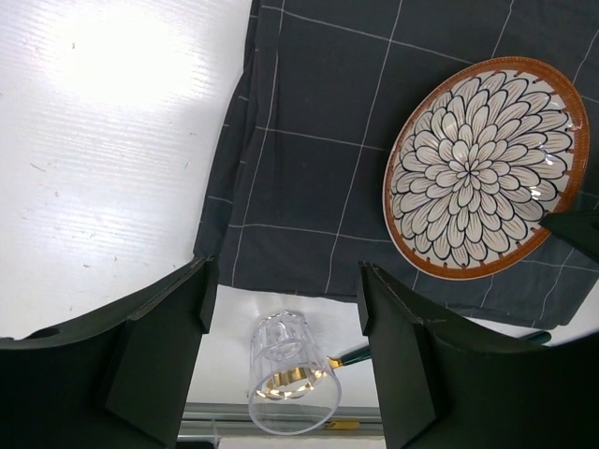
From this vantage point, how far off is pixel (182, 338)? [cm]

11.7 centimeters, roughly.

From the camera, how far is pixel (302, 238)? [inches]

Estimated at 14.0 inches.

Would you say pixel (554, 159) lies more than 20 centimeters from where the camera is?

yes

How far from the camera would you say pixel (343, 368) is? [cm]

I'd say 43.8 centimeters.

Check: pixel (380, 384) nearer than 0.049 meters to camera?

no

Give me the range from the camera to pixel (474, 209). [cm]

37.5 centimeters.

